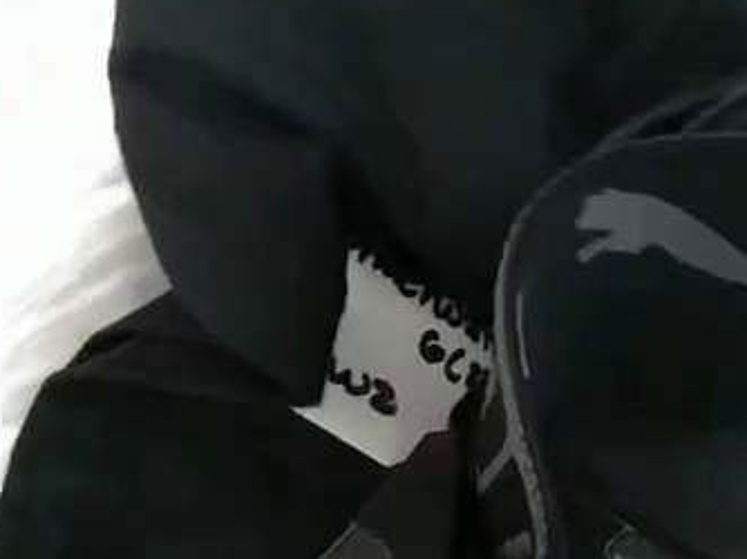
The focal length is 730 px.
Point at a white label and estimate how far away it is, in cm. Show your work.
Location: (408, 363)
Edges: (351, 444), (431, 297)
Span in the image = sqrt((431 - 351)**2 + (444 - 297)**2) = 167 px
Physical span ~ 2.9 cm
Depth = focal length * physical span / span in the image = 730 * 2.9 / 167 = 12.7 cm
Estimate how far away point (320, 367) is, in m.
0.123
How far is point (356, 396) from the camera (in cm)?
12.6
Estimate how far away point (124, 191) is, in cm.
11.1
